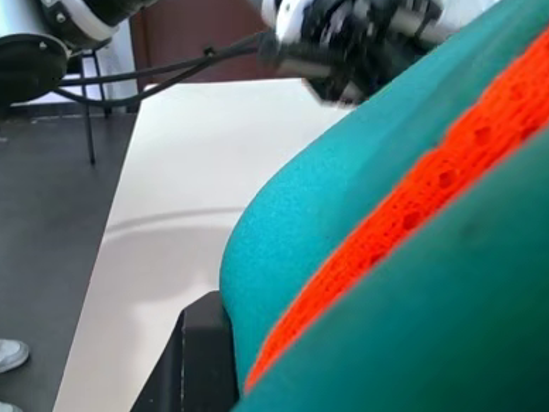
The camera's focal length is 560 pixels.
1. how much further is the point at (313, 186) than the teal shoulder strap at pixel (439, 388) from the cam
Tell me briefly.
2.6 cm farther.
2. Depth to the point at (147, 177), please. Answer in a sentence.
The camera is 51.6 cm from the point at (147, 177).
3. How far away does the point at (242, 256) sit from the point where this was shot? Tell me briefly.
Roughly 8.0 cm.
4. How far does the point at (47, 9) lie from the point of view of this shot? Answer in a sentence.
It's 31.8 cm away.
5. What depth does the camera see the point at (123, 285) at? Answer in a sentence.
Its depth is about 37.9 cm.
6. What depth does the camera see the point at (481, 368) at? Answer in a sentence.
It's 5.2 cm away.
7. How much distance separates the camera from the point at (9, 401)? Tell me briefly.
Looks like 91.9 cm.
